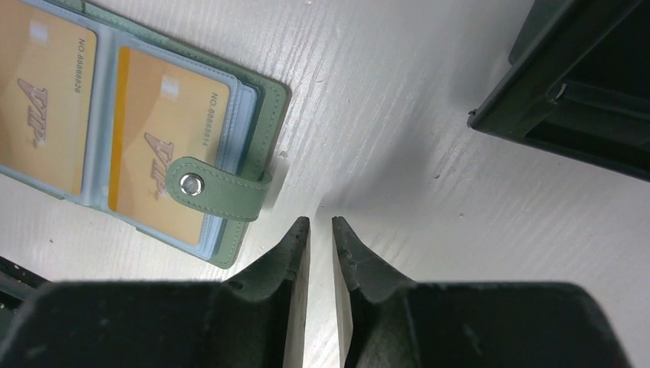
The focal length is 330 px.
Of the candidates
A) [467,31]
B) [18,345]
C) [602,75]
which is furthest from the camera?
[467,31]

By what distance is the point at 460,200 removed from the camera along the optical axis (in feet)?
0.477

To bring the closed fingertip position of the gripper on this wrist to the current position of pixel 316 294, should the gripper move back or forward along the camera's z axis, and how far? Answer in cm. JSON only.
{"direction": "forward", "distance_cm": 2.7}

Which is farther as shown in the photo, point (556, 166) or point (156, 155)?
point (156, 155)

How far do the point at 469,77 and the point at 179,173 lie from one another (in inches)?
4.93

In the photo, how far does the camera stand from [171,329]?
0.031 meters

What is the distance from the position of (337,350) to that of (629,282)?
0.141 meters

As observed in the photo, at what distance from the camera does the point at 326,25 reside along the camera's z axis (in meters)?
0.134

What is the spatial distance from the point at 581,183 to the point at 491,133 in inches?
2.42

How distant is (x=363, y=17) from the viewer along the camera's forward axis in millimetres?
130

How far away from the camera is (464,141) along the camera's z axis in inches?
5.41

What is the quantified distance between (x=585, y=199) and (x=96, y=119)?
0.221m

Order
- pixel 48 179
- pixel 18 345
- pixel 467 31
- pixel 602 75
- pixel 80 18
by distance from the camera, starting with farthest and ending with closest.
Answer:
pixel 48 179 → pixel 80 18 → pixel 467 31 → pixel 602 75 → pixel 18 345

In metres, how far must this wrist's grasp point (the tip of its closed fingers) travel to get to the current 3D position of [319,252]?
0.025

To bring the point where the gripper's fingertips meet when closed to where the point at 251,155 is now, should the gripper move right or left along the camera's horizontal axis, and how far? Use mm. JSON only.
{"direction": "left", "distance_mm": 32}

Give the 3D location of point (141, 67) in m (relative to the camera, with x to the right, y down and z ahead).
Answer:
(-0.080, -0.052, 0.145)

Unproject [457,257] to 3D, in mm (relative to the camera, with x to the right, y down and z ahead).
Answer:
(63, 34, 154)

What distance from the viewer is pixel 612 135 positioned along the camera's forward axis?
0.310ft

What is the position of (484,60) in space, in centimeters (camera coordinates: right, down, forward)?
(6.2, -4.8, 12.7)

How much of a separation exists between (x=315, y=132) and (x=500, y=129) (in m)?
0.076

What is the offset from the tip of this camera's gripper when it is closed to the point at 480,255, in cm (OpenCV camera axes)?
(7.4, 1.6, 0.2)

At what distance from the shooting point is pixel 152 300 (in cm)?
3.3

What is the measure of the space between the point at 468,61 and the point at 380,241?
86mm

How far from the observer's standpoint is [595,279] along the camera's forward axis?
14.4 cm

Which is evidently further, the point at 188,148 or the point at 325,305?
the point at 325,305

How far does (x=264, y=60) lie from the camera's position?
0.143 metres

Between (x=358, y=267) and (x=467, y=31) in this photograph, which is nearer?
(x=358, y=267)
